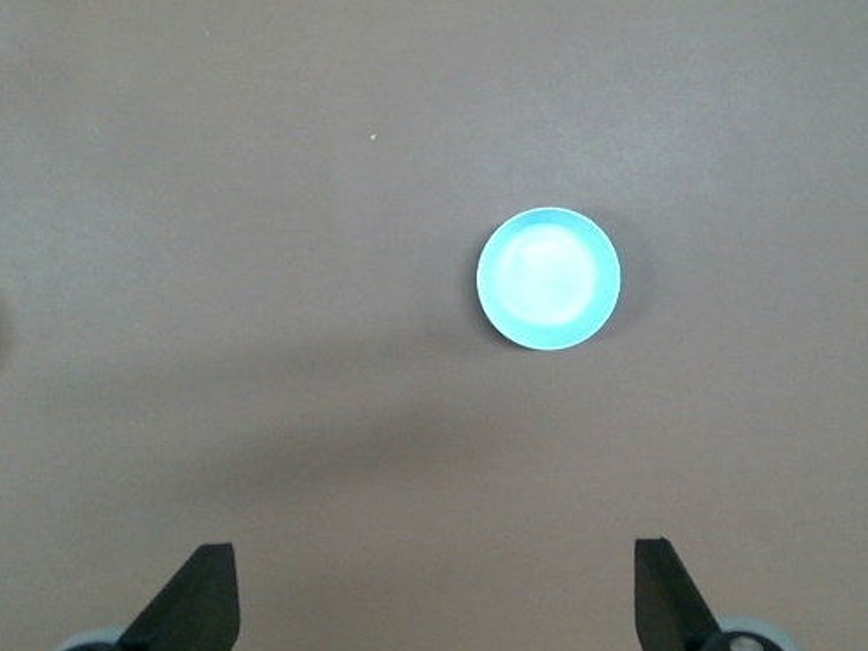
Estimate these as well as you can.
object width the blue bowl: 12.1cm
camera depth of the blue bowl: 59.3cm
